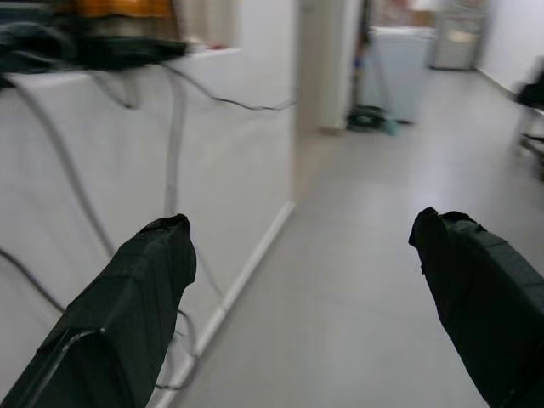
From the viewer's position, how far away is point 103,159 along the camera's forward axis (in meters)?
0.514

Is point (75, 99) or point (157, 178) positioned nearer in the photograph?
point (75, 99)

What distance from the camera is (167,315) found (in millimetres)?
84

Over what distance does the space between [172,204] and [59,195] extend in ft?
0.852

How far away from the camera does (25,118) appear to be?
399 mm

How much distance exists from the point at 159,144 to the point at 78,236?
0.714 feet

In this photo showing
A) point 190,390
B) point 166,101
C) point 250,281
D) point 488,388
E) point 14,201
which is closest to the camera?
point 488,388

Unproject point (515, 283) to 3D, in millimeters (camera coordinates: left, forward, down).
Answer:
(-47, 66, 16)

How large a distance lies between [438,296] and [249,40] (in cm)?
93.1

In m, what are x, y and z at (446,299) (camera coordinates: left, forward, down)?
(-0.044, 0.086, 0.024)

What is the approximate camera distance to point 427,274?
0.324 ft

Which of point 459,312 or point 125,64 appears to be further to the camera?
point 125,64

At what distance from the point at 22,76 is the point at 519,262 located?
0.496m

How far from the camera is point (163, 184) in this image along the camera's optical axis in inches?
26.30

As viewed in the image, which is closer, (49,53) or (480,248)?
(480,248)

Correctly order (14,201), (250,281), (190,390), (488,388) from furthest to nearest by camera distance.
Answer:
(250,281), (190,390), (14,201), (488,388)

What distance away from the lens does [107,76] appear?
0.497m

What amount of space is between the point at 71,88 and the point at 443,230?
49.4cm

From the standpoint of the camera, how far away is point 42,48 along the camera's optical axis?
0.464m

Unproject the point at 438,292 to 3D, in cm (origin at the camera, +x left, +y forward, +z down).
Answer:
(-4.4, 9.2, 2.4)

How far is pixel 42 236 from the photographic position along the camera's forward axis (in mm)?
443

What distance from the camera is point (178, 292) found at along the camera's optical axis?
0.307 ft

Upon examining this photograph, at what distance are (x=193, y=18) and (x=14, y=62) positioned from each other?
441 mm
